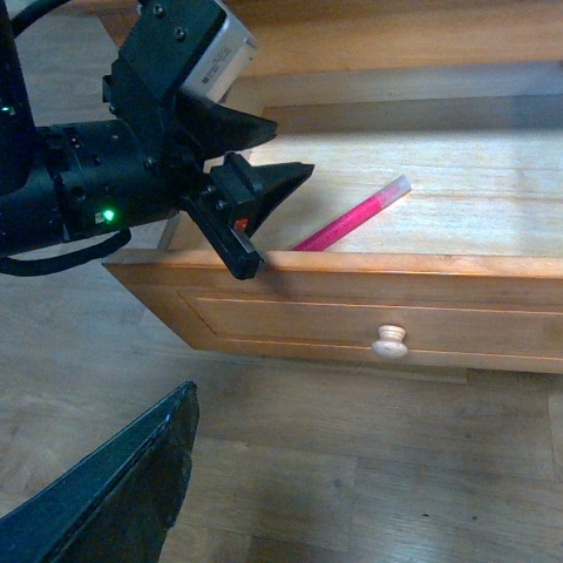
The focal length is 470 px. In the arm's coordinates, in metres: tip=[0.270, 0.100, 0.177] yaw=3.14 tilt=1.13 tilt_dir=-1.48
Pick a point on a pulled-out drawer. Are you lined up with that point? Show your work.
Pulled-out drawer: at (434, 317)
Where the gripper would land if lowered vertically: below the image
Offset right in the image ≈ 0.022 m
Offset up in the image ≈ 0.116 m
Image right, in the arm's axes = (cos(yaw), sin(yaw)) = (cos(3.14), sin(3.14)) = (-1.000, 0.002)
Image up, in the arm's axes = (-sin(yaw), cos(yaw)) = (-0.002, -1.000)
Move = offset right × image right + offset up × image up = 0.022 × (-1.000, 0.002) + 0.116 × (-0.002, -1.000) = (-0.022, -0.116) m
Target = tip + move = (0.270, 0.100) + (-0.022, -0.116) = (0.248, -0.016) m
Length of the move = √((-0.022)² + (-0.116)²) = 0.118 m
Lined up (within 0.02 m)? 0.118 ≥ 0.02, so no
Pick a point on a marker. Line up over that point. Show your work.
Marker: at (353, 218)
Where the gripper would land if lowered vertically: below the image
Offset right in the image ≈ -0.035 m
Offset up in the image ≈ 0.239 m
Image right, in the arm's axes = (cos(yaw), sin(yaw)) = (cos(3.14), sin(3.14)) = (-1.000, 0.002)
Image up, in the arm's axes = (-sin(yaw), cos(yaw)) = (-0.002, -1.000)
Move = offset right × image right + offset up × image up = -0.035 × (-1.000, 0.002) + 0.239 × (-0.002, -1.000) = (0.035, -0.239) m
Target = tip + move = (0.270, 0.100) + (0.035, -0.239) = (0.305, -0.139) m
Length of the move = √(0.035² + (-0.239)²) = 0.242 m
Already lined up (within 0.02 m)? 0.242 ≥ 0.02, so no
